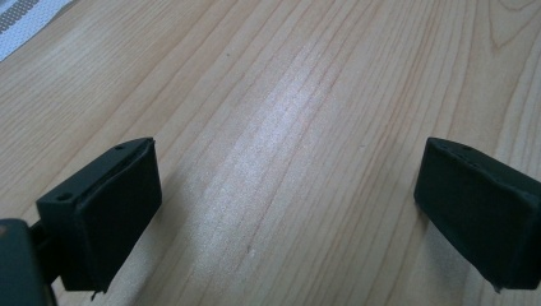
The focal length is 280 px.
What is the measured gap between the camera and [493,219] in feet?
0.208

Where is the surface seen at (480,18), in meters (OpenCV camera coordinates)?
(0.103, -0.066, 0.135)

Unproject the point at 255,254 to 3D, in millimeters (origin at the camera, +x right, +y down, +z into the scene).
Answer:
(-5, 34, 94)

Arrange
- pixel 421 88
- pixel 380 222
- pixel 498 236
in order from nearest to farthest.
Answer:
1. pixel 498 236
2. pixel 380 222
3. pixel 421 88

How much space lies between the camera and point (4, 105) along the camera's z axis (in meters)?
0.118

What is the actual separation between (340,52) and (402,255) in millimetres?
89

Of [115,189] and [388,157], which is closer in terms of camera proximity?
[115,189]

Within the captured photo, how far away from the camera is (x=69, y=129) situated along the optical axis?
4.47 inches

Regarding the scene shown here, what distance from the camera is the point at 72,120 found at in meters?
0.115

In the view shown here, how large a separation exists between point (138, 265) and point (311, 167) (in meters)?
0.070

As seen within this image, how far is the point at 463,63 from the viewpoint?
0.408ft

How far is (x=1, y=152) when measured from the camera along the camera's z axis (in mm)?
110

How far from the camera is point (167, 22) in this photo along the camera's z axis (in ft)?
0.447

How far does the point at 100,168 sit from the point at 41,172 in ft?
0.201

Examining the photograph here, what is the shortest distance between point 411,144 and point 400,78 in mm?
32

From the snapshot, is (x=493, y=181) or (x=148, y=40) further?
(x=148, y=40)

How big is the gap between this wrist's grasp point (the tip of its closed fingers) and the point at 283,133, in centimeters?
1.1

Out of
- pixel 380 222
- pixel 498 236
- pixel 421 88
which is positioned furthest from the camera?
pixel 421 88

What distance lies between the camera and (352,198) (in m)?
0.101

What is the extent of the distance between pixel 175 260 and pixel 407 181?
0.088 meters

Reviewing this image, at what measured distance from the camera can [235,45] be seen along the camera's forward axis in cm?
13.0

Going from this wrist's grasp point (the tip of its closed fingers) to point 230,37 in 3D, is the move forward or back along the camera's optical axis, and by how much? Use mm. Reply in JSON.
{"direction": "forward", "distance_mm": 20}

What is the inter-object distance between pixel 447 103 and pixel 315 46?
0.062m

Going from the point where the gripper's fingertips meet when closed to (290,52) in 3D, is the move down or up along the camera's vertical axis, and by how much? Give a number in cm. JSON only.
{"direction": "up", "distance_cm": 4.8}

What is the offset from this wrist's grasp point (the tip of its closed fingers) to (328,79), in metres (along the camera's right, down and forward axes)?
(0.016, -0.034, 0.010)

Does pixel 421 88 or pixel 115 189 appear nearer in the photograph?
pixel 115 189

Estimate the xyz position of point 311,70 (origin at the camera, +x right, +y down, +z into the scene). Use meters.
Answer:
(0.018, -0.037, 0.124)
